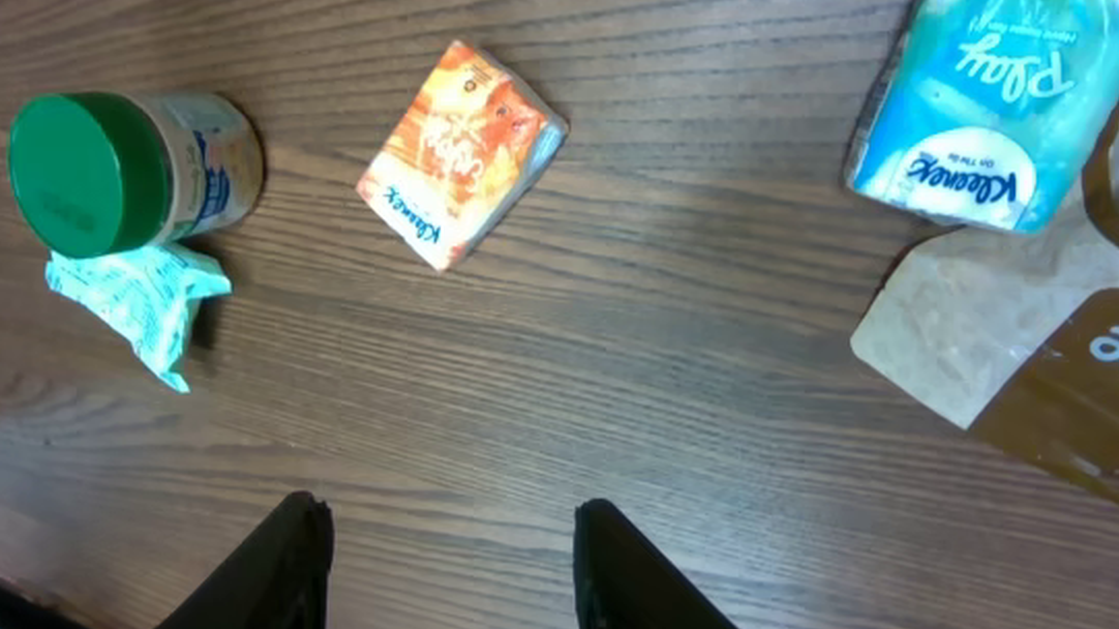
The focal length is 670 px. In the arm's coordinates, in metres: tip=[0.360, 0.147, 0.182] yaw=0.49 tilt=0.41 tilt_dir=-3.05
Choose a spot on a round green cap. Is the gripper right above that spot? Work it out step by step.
Round green cap: pixel (89, 164)
Going straight down, the gripper lands at: (650, 254)
Gap right in the picture: about -0.203 m
Gap up in the picture: about 0.034 m
Picture right, in the arm's axes = (cos(yaw), sin(yaw)) = (cos(0.49), sin(0.49)) = (0.882, 0.471)
Picture up, in the arm's axes = (-sin(yaw), cos(yaw)) = (-0.471, 0.882)
Move = gap right * picture right + gap up * picture up = -0.203 * (0.882, 0.471) + 0.034 * (-0.471, 0.882) = (-0.195, -0.066) m
Target = tip + move = (0.360, 0.147) + (-0.195, -0.066) = (0.165, 0.081) m
Length of the move = sqrt((-0.195)^2 + (-0.066)^2) = 0.206 m
Lined up (within 0.02 m)? 0.206 >= 0.02, so no
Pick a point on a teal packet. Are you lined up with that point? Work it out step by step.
Teal packet: pixel (1014, 58)
Going straight down, the gripper lands at: (650, 254)
Gap right in the picture: about 0.093 m
Gap up in the picture: about 0.070 m
Picture right, in the arm's axes = (cos(yaw), sin(yaw)) = (cos(0.49), sin(0.49)) = (0.882, 0.471)
Picture up, in the arm's axes = (-sin(yaw), cos(yaw)) = (-0.471, 0.882)
Move = gap right * picture right + gap up * picture up = 0.093 * (0.882, 0.471) + 0.070 * (-0.471, 0.882) = (0.049, 0.106) m
Target = tip + move = (0.360, 0.147) + (0.049, 0.106) = (0.409, 0.253) m
Length of the move = sqrt(0.049^2 + 0.106^2) = 0.117 m
Lined up (within 0.02 m)? 0.117 >= 0.02, so no
